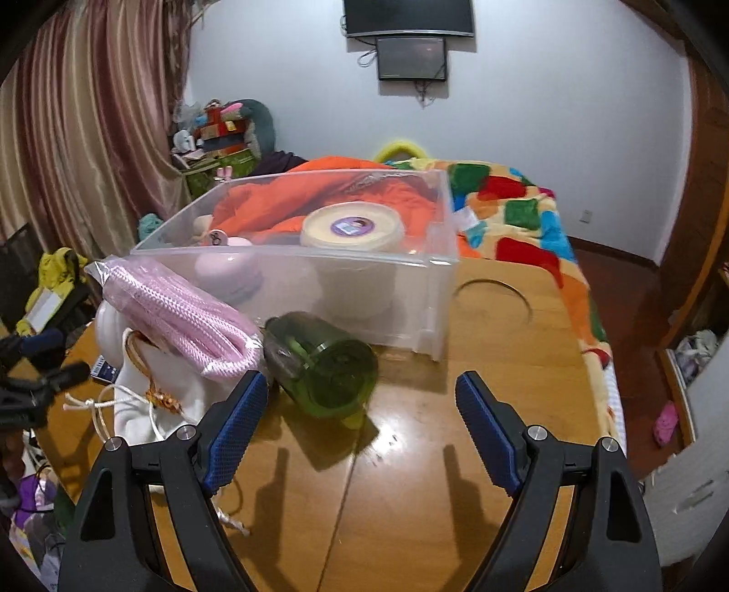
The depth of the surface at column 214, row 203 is 280 millimeters.
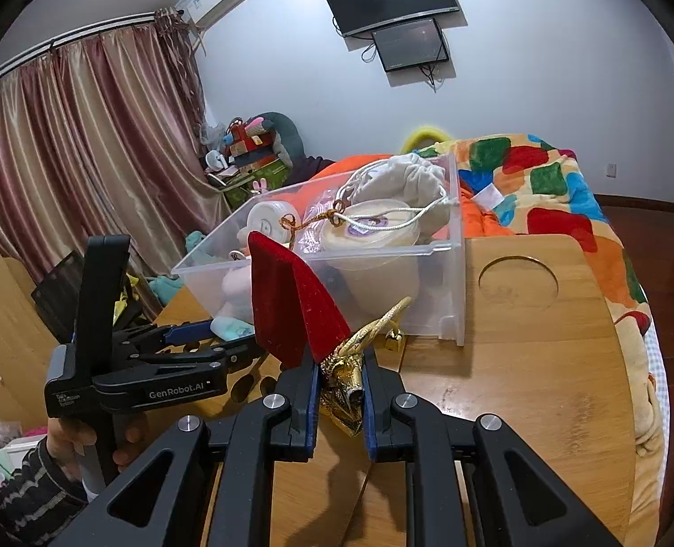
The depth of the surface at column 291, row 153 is 1774 millimeters.
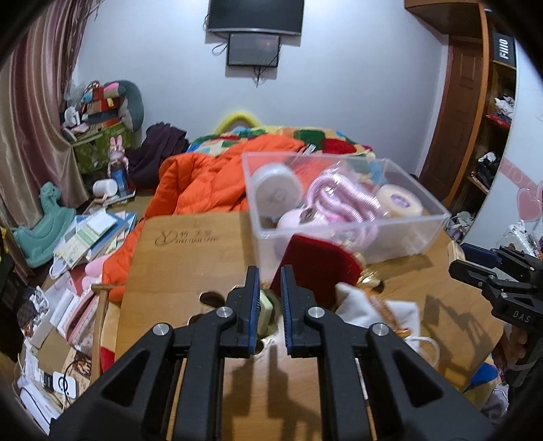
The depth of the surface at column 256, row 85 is 1458 millimeters.
